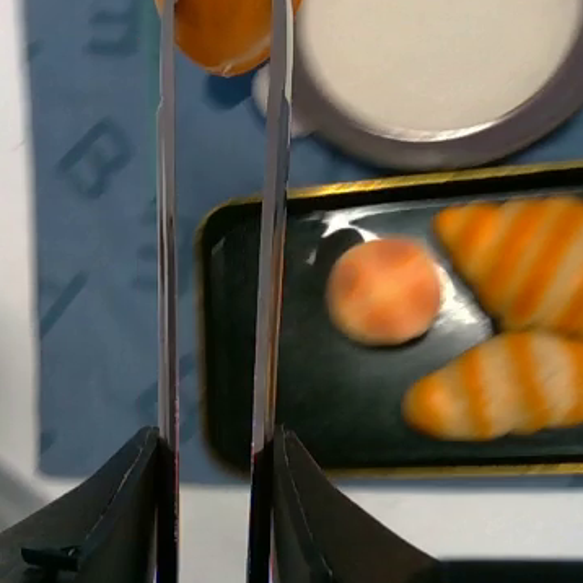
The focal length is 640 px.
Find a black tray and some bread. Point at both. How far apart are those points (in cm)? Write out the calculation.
Black tray: at (339, 388), depth ≈ 41.6 cm
Bread: at (521, 383), depth ≈ 35.3 cm
Gap across the image ≈ 9.3 cm
Depth gap = 41.6 - 35.3 = 6.3 cm
Straight-line distance = sqrt(gap across the image^2 + depth gap^2) = sqrt(9.3^2 + 6.3^2) = 11.2 cm
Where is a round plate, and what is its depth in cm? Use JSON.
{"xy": [549, 103], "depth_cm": 37.8}
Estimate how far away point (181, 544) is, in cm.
44.0
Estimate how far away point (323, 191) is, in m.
0.41
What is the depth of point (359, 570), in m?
0.07
